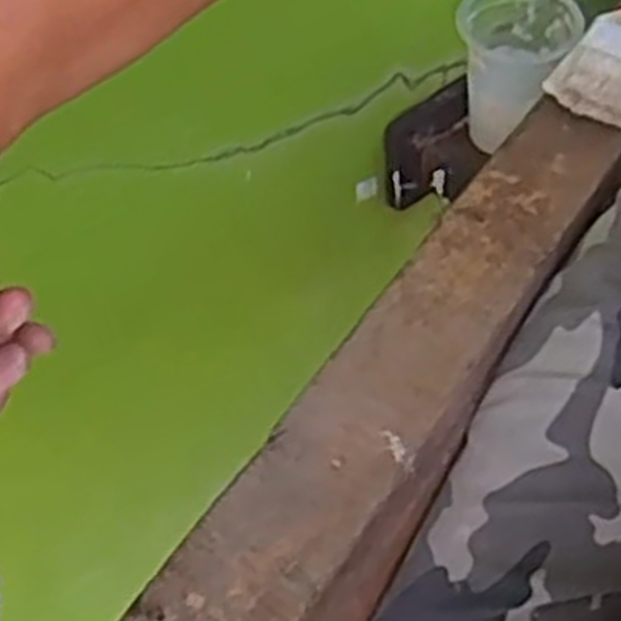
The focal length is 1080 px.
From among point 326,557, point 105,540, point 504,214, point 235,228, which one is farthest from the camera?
point 105,540

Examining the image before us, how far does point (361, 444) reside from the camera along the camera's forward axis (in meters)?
0.450

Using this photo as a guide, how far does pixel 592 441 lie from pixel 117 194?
0.905 feet

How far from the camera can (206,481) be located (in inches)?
33.65

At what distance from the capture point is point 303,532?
1.388 feet

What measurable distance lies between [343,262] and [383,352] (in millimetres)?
284

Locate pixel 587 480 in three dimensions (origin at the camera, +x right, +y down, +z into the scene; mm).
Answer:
(117, 72, 453)

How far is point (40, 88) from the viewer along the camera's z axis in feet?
1.125

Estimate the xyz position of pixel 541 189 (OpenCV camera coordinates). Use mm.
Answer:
(119, -62, 553)

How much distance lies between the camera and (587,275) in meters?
0.502

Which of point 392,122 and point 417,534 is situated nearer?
point 417,534

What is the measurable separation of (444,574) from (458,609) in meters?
0.016

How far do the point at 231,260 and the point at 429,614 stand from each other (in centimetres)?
29.3

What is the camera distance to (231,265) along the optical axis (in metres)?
0.677

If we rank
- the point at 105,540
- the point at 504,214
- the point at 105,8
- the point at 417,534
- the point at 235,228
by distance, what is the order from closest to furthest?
1. the point at 105,8
2. the point at 417,534
3. the point at 504,214
4. the point at 235,228
5. the point at 105,540

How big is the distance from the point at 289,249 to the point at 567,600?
33.1 cm

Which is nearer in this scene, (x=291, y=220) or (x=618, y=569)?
(x=618, y=569)

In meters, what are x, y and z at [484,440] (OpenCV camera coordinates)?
(0.078, 0.058, 0.480)

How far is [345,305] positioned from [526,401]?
0.337 meters

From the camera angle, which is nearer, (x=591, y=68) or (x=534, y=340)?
(x=534, y=340)

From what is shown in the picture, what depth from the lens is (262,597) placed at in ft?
1.333

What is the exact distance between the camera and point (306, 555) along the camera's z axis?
418 millimetres

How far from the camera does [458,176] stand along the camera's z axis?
69.3 centimetres
